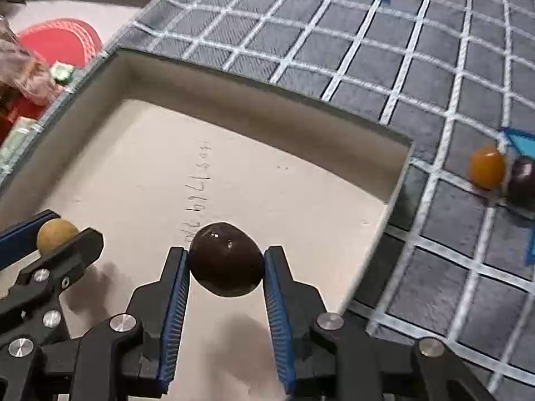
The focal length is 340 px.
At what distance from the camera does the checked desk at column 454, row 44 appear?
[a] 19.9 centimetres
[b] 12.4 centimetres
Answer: [a]
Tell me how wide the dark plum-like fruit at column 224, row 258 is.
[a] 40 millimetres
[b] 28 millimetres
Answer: [b]
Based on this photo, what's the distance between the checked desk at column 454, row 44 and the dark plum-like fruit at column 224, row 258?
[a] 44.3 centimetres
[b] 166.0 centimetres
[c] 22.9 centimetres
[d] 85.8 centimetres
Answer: [c]
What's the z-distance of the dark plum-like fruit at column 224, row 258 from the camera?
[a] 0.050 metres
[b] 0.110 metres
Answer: [b]
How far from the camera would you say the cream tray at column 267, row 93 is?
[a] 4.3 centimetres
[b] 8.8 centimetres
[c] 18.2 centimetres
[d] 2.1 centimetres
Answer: [c]
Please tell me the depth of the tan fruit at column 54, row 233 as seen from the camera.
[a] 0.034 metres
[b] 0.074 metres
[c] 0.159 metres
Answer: [c]
